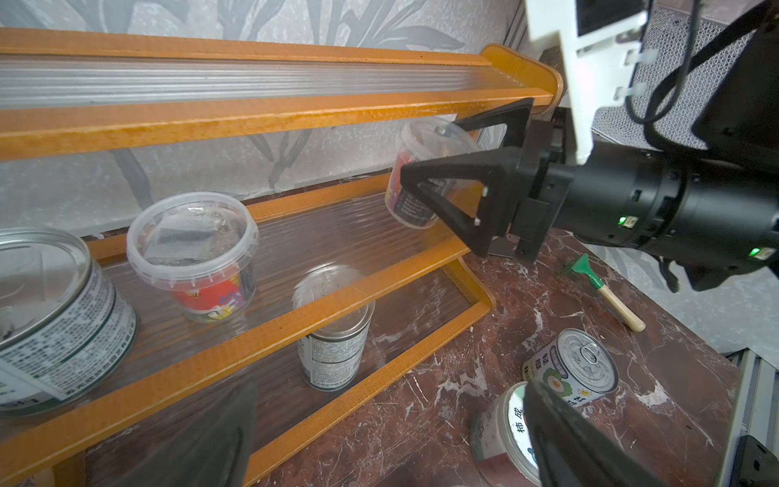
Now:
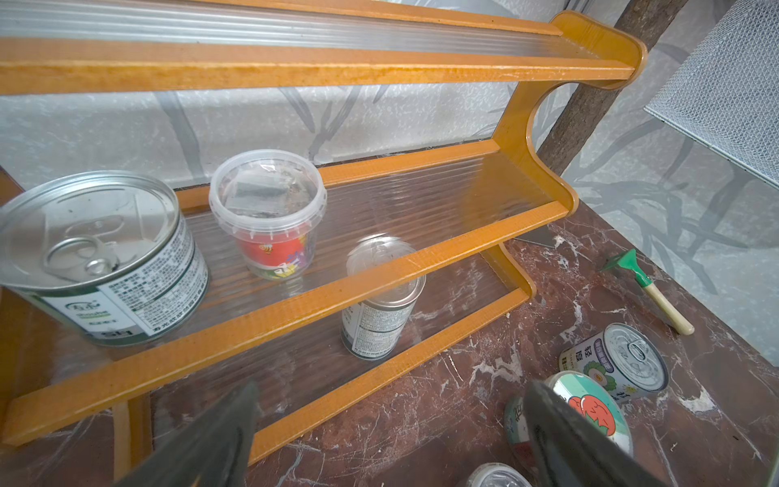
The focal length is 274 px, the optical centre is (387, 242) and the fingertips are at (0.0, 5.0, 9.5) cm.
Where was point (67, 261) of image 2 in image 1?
out of view
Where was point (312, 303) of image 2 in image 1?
[250, 344]
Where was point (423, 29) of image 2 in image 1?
[349, 69]
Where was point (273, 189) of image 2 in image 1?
[199, 232]
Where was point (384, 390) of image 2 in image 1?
[346, 421]
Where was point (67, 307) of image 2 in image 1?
out of view
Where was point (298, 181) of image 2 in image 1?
[227, 221]
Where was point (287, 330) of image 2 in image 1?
[222, 375]
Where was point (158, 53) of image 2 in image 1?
[34, 121]
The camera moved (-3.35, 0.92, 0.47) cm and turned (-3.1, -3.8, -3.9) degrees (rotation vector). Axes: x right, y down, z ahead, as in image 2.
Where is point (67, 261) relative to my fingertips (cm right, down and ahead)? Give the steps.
In image 1: out of view, so can't triangulate
Depth ≈ 12.5 cm
Right of the camera = (x − centre x) × depth / focal length = (67 − 387) × 12.5 / 274 = -14.6 cm
Down from the camera = (y − centre y) × depth / focal length = (261 − 242) × 12.5 / 274 = 0.9 cm
Offset = (right, down, depth) − fingertips = (-14.6, 0.9, 12.5) − (0.0, 5.0, 9.5) = (-14.6, -4.1, 3.0) cm
If I closed now, would that point be between the fingertips? no
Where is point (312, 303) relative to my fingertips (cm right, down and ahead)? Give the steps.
In image 1: (250, 344)
Lens distortion: small
With the camera's turn undone = (250, 344) rotated by (3.1, 3.8, 3.9) degrees = (268, 316)
Shift in x = 268 − 312 = -44 px
Pixels from centre = 268 − 387 = -119 px
Depth = (focal length × move right − pixels from centre × move ahead) / shift = (274 × (-3.35) − (-119) × 0.47) / (-44) = (-917.9 − (-55.93)) / (-44) = -861.97 / (-44) = 19.6 cm
Right of the camera ≈ -5.4 cm
Down from the camera ≈ 4.1 cm
Offset = (right, down, depth) − fingertips = (-5.4, 4.1, 19.6) − (0.0, 5.0, 9.5) = (-5.4, -0.9, 10.1) cm
If I closed now, would that point be between the fingertips? no
